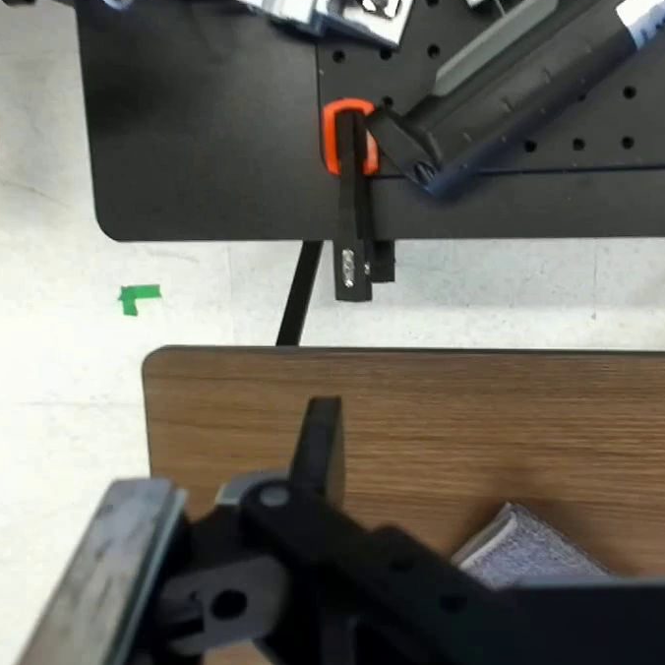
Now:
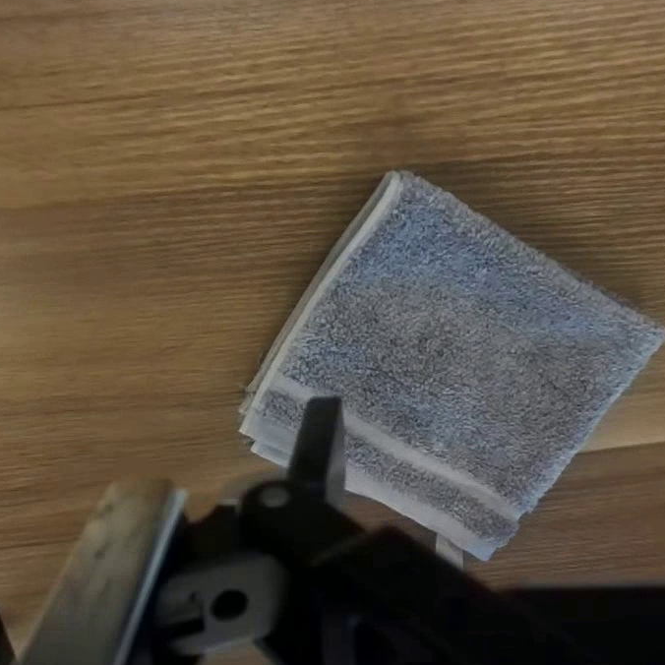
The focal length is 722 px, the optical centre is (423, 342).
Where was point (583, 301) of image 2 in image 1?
hidden
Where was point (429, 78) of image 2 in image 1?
[546, 446]
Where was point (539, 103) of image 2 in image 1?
[621, 471]
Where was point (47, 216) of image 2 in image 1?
hidden
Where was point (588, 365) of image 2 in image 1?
hidden
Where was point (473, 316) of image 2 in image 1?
hidden
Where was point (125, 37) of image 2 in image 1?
[355, 400]
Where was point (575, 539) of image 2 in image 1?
out of view
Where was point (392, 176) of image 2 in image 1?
[514, 513]
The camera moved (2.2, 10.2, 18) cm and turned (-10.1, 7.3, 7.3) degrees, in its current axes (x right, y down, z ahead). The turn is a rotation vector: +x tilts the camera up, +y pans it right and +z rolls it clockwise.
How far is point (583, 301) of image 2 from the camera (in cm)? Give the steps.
Same point in image 1: hidden, so can't triangulate
Estimated depth ≈ 36.0 cm
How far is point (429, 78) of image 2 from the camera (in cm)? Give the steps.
Same point in image 1: (546, 446)
Lens distortion: small
Corrected for the turn = (546, 446) rotated by (10.1, -7.3, -7.3) degrees = (456, 307)
Parallax in y = 307 - 78 = 229 px
Pixels from centre = 307 - 342 = -35 px
Depth = (focal length × move down - pixels from centre × move ahead) / parallax = (722 × 10.2 - (-35) × 18) / 229 = (7364.4 - (-630)) / 229 = 7994.4 / 229 = 34.9 cm
